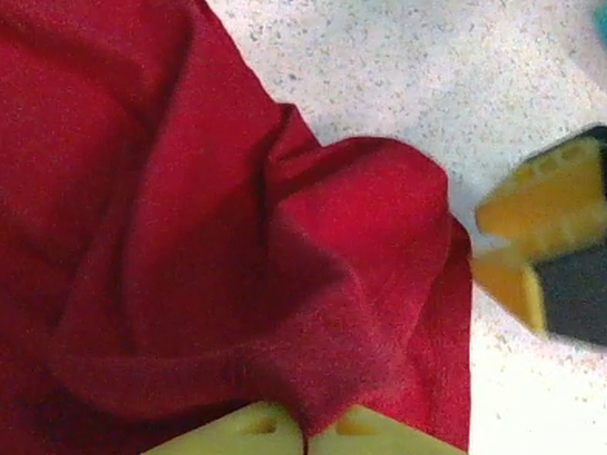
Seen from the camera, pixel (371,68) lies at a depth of 0.36 m.
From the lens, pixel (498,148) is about 0.38 m away.
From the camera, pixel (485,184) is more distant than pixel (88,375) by 0.14 m.
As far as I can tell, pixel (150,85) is 0.29 m from the camera.
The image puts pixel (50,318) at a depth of 0.24 m.
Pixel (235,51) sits 0.31 m from the camera.
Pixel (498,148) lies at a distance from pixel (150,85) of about 0.22 m.
